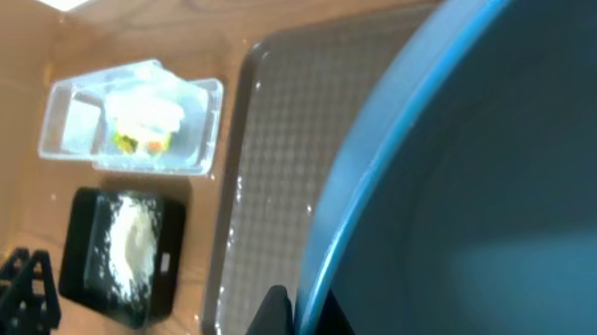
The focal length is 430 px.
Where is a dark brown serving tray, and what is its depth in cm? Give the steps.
Position in the image: (313, 69)
Opposite edges: (202, 319), (347, 19)
Size in pixels = sqrt((347 - 202)^2 + (319 - 19)^2) = 333 px
True size: about 40.9 cm
Depth = focal length * true size / size in pixels = 430 * 40.9 / 333 = 52.8 cm
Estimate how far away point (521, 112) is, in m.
0.119
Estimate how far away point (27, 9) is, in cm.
100.8
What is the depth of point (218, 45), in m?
0.648
